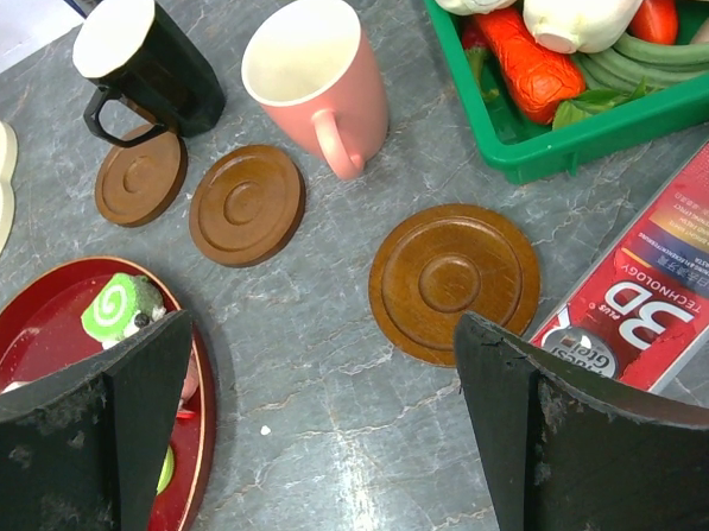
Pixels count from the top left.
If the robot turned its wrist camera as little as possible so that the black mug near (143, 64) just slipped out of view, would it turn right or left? Right
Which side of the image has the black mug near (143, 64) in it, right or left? Left
